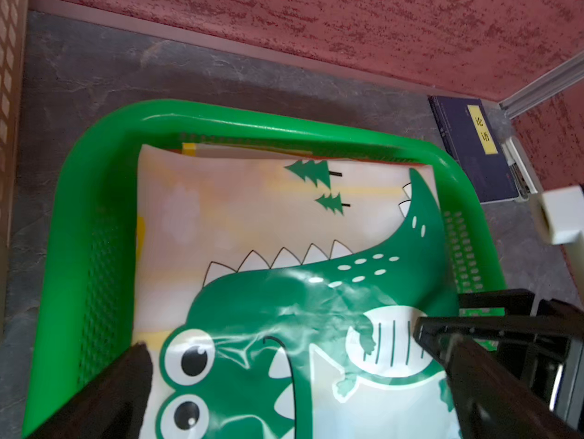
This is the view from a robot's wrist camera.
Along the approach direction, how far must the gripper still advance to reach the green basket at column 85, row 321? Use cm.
5.5 cm
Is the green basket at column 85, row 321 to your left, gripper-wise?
yes
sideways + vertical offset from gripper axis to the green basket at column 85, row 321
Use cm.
11.5 cm left, 5.0 cm down
